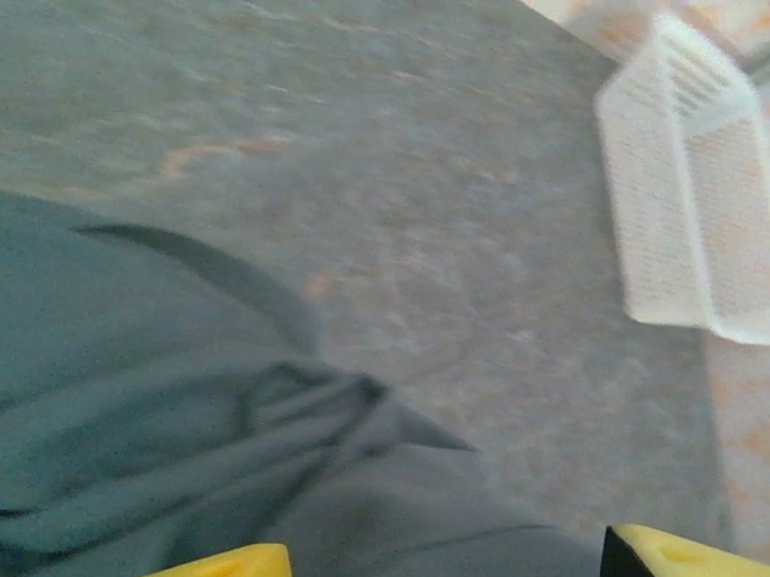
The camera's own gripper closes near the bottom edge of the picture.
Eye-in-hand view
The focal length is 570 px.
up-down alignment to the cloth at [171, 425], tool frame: down by 7.1 centimetres
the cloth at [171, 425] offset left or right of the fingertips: left by 12.4 centimetres
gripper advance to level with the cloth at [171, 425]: 14.4 centimetres
